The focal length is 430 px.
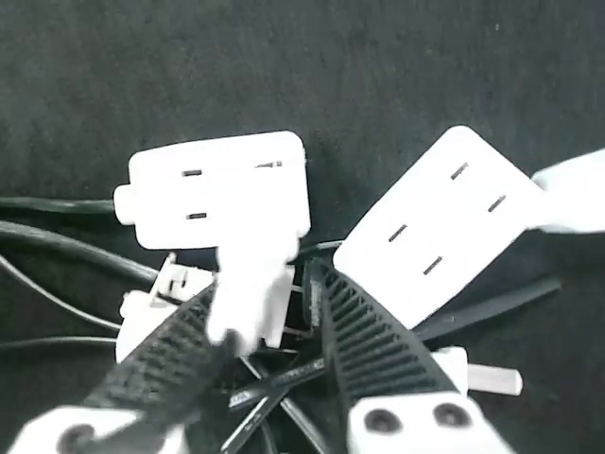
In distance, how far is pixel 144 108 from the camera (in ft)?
0.444

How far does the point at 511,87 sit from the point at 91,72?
0.129m

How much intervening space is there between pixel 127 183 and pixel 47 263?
0.036 meters

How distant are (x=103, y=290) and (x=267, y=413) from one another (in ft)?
0.208

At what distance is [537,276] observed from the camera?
127 millimetres

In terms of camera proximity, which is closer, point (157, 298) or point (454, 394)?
point (454, 394)

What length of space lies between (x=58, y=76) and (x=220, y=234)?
0.078 meters

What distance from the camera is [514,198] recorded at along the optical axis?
0.108m

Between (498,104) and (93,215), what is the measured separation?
0.422 feet

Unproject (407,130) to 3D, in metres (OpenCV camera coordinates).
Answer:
(0.033, -0.027, 0.130)

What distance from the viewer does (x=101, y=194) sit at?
136 mm

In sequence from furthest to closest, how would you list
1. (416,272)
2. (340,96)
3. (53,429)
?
1. (340,96)
2. (416,272)
3. (53,429)

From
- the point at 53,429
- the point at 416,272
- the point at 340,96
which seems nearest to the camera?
the point at 53,429

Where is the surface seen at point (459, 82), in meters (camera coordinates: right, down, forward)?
(0.049, -0.041, 0.129)

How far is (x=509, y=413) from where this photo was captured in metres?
0.127

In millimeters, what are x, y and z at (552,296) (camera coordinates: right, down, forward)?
(75, 22, 126)

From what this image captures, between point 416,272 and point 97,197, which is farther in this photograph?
point 97,197

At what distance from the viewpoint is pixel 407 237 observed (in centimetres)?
11.1

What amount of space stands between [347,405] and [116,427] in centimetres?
4.1

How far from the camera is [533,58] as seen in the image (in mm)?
127

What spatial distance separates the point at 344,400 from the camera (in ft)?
0.268

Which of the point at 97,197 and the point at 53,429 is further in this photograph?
the point at 97,197

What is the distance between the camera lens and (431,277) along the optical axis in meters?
0.110
